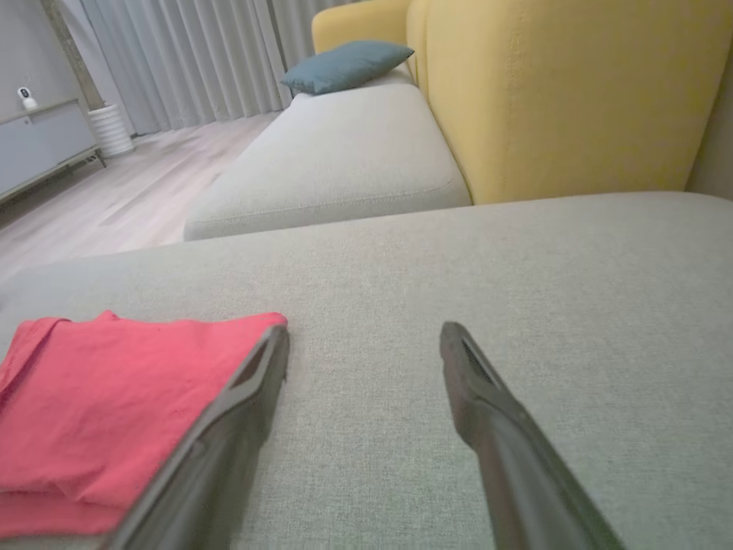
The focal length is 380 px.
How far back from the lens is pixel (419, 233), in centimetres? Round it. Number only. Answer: 44
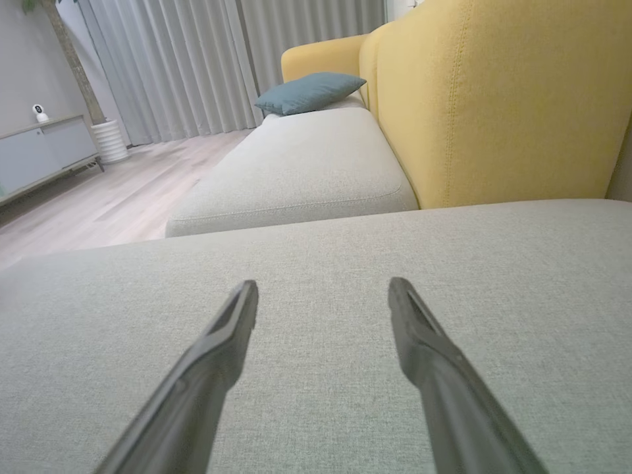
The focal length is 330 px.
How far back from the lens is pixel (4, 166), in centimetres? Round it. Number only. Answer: 207
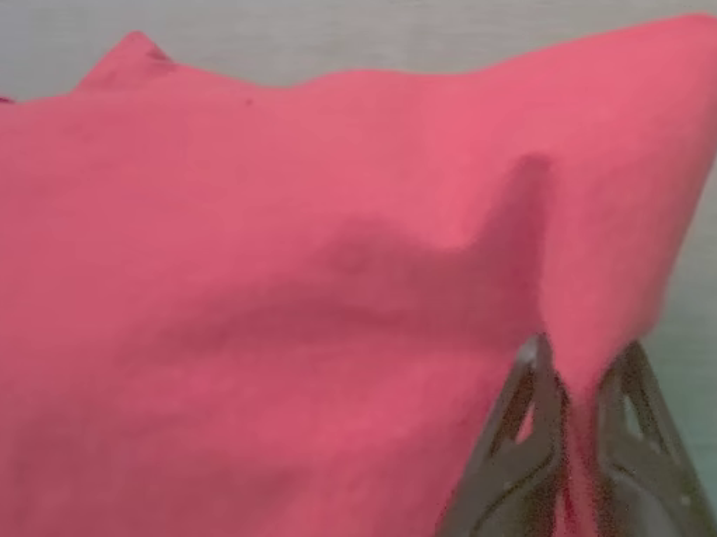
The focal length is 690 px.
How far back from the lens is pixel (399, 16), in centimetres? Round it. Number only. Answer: 26
